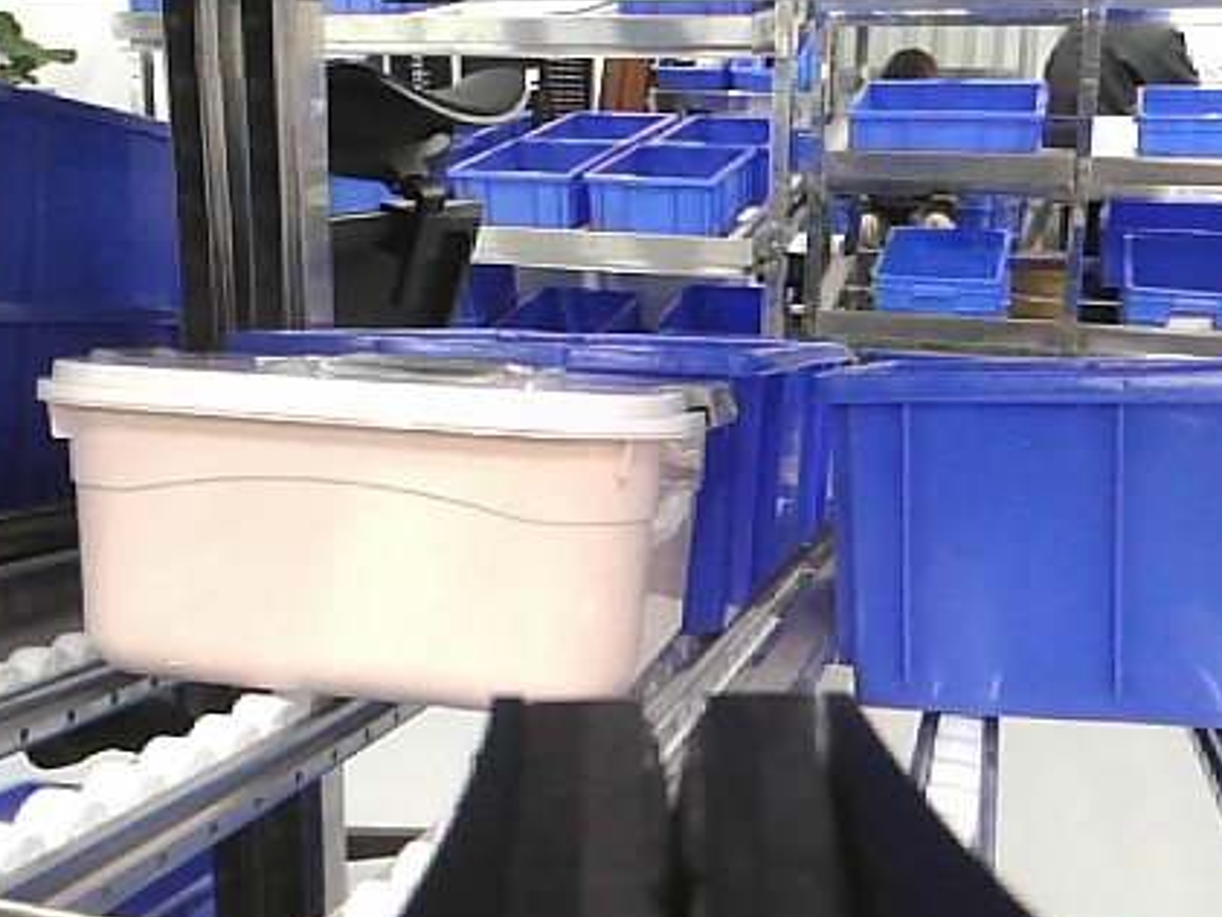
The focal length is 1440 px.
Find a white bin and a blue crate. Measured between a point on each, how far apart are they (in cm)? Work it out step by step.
White bin: pixel (372, 520), depth ~ 63.7 cm
Blue crate: pixel (1197, 541), depth ~ 65.9 cm
Offset in the image plane ~ 37.2 cm
Depth offset = 65.9 - 63.7 = 2.2 cm
Straight-line distance = sqrt(offset in the image plane**2 + depth offset**2) = sqrt(37.2**2 + 2.2**2) = 37.3 cm
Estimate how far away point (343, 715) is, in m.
0.69
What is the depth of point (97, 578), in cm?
68.5
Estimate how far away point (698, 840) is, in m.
0.10
